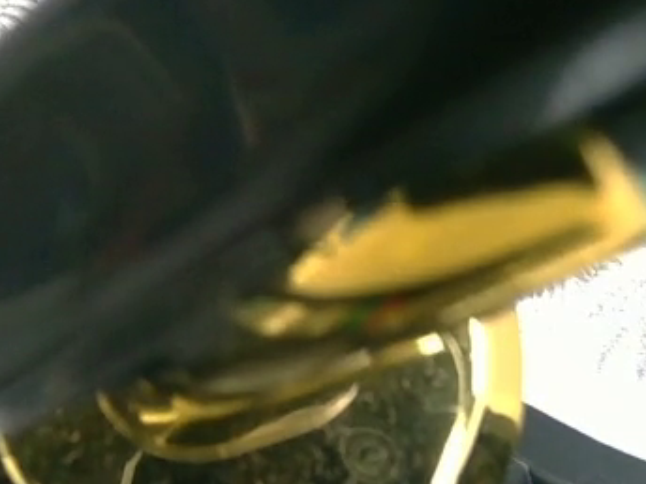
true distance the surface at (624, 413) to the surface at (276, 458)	0.296 metres
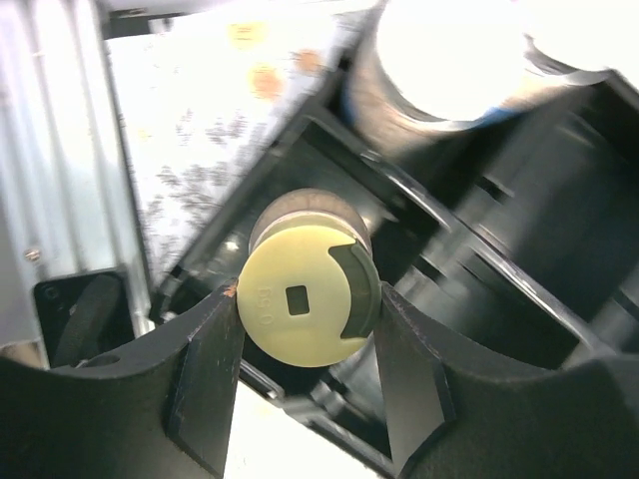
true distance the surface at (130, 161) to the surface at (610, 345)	0.349 metres
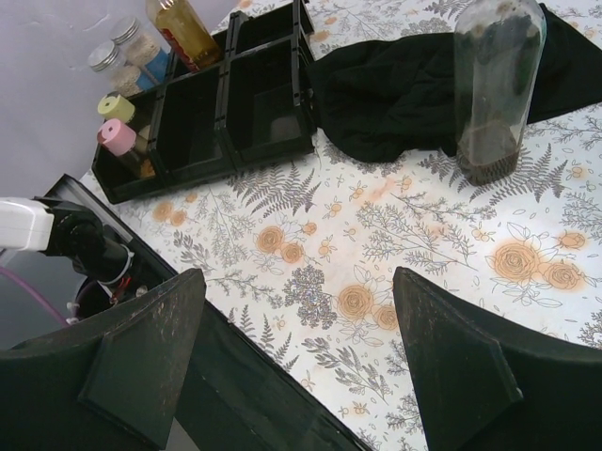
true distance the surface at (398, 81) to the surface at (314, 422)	0.403 metres
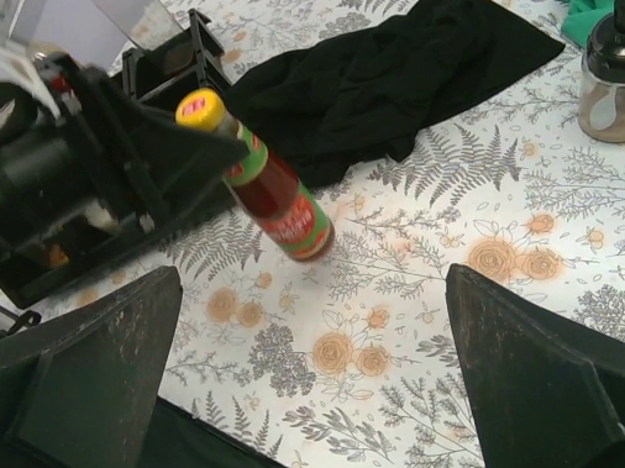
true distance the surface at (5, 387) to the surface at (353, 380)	0.405 metres
